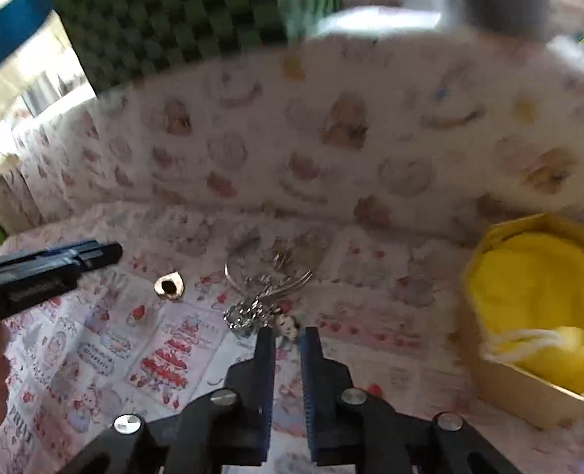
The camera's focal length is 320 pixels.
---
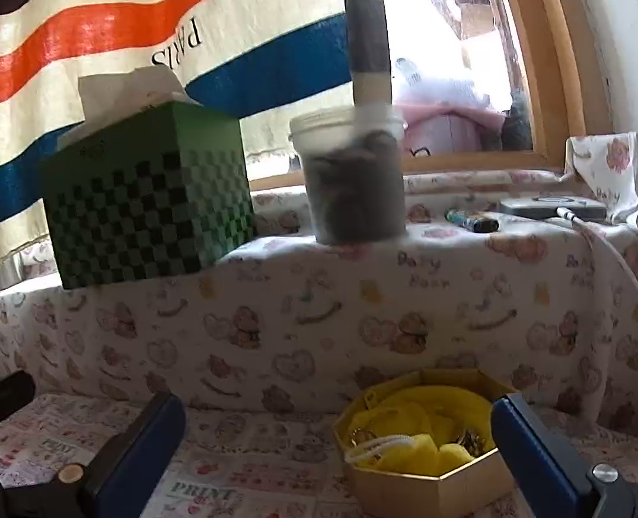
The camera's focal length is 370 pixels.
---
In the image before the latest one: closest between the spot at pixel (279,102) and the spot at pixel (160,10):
spot at pixel (160,10)
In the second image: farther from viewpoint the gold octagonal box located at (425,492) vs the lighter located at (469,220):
lighter
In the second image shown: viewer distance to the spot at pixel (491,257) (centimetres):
23
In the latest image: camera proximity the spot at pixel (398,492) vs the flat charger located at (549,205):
spot at pixel (398,492)
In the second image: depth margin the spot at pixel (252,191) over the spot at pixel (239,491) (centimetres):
21
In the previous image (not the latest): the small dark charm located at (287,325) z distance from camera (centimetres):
19
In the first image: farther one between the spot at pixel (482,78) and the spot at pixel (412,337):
spot at pixel (412,337)
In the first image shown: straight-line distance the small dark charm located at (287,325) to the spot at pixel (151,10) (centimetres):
21
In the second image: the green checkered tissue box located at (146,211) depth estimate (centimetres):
26
